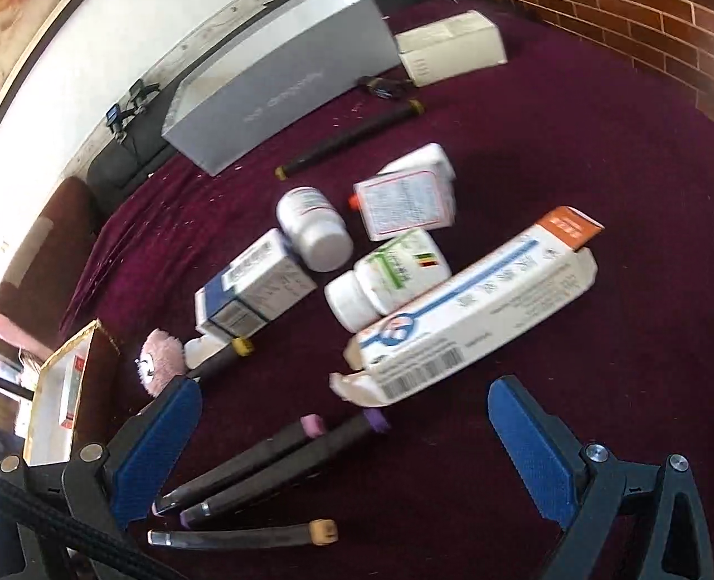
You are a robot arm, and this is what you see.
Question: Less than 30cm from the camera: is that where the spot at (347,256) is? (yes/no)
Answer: Yes

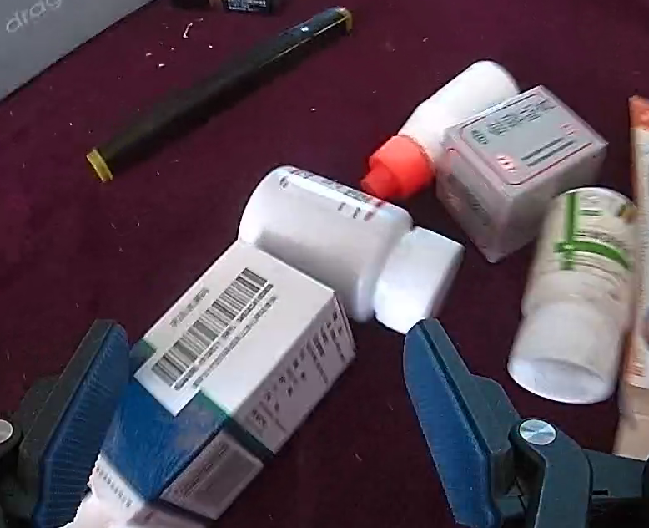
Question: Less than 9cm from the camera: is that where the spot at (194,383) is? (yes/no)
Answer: No

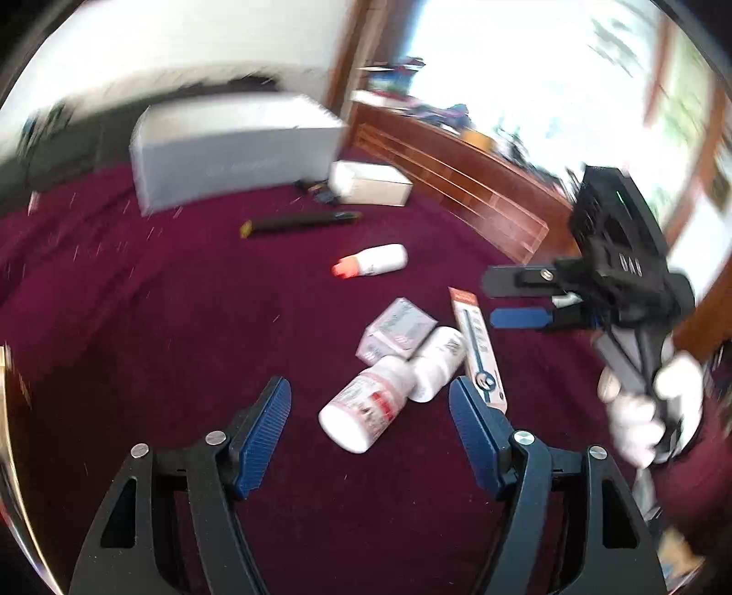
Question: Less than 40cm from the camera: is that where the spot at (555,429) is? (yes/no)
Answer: Yes

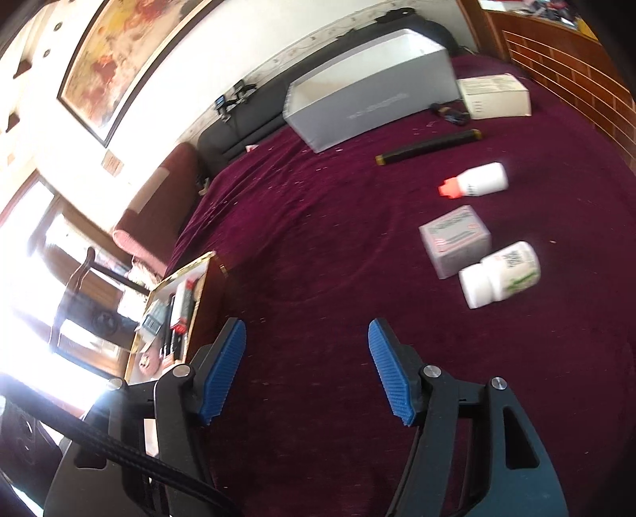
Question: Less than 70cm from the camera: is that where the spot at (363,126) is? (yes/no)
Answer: Yes

